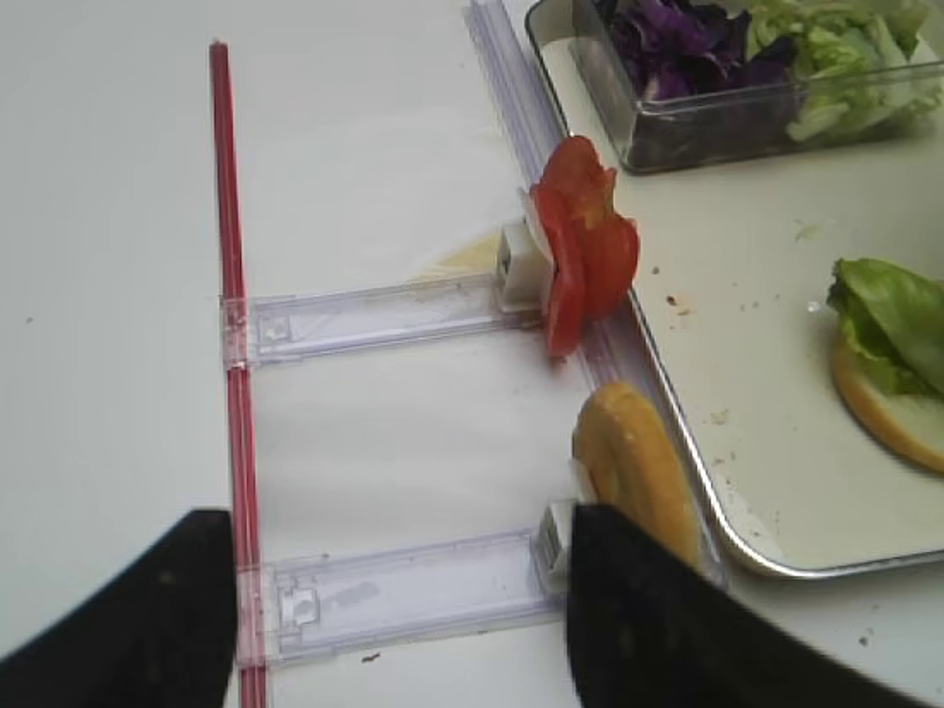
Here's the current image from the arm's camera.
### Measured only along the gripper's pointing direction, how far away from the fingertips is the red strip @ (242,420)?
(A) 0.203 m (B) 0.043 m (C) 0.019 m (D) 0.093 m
A

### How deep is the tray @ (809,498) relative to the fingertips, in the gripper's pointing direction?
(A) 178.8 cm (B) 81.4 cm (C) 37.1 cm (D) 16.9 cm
D

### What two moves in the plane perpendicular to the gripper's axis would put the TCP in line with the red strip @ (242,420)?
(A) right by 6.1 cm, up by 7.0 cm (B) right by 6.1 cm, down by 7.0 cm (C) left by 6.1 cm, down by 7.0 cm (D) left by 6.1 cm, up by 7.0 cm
C

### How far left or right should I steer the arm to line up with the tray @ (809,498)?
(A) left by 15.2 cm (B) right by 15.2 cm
B

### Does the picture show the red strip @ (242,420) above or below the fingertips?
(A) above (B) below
A

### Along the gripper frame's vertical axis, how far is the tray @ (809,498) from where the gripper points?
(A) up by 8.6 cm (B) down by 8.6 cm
B

